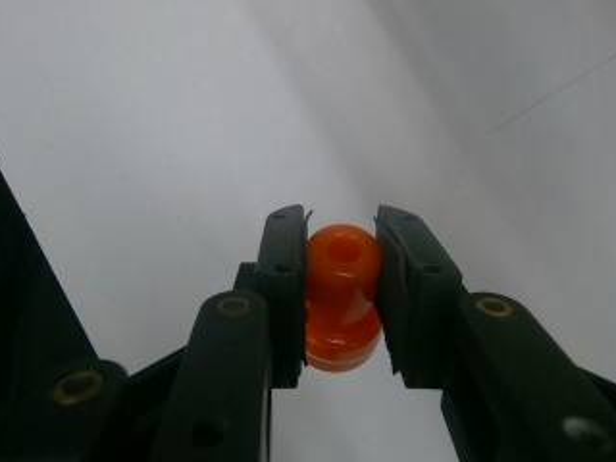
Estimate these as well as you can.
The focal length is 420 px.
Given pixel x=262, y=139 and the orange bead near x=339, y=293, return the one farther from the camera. Pixel x=262, y=139
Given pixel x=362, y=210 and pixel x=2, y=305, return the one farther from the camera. Pixel x=2, y=305
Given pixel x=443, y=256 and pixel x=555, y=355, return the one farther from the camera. Pixel x=443, y=256
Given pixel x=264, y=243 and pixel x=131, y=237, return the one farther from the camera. Pixel x=131, y=237
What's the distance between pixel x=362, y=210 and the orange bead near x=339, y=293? Approximately 10.5 cm
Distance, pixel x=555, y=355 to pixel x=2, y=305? Approximately 33.5 cm
